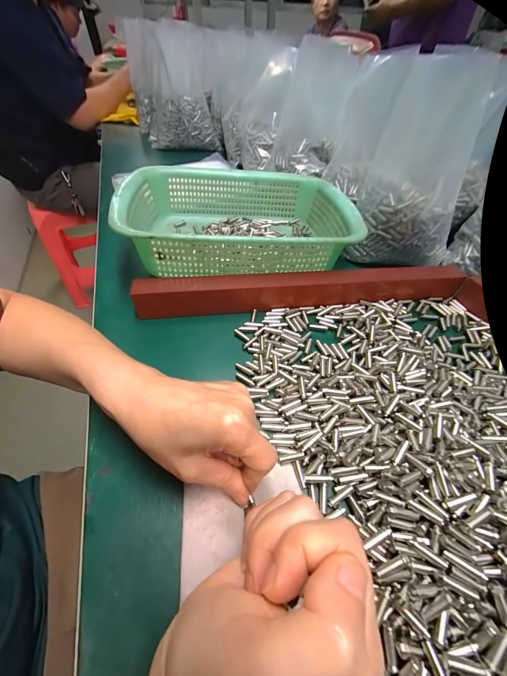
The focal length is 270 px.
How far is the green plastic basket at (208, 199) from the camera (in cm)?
37.6
